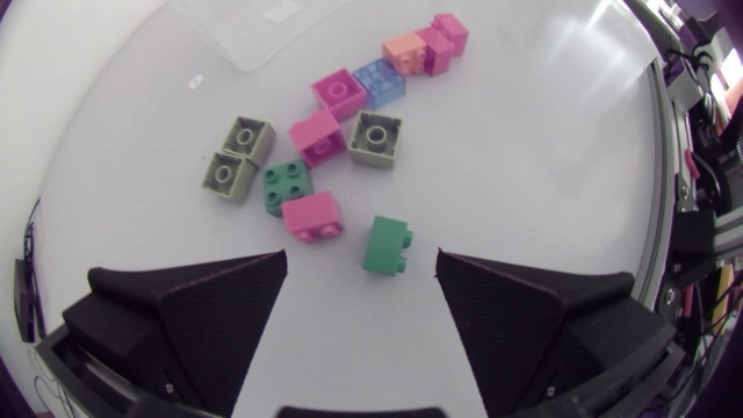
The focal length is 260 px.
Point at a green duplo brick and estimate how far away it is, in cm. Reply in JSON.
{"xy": [387, 245], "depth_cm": 14.3}
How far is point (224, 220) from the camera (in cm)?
18.8
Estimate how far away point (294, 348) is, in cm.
15.6
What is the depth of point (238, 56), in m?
0.24
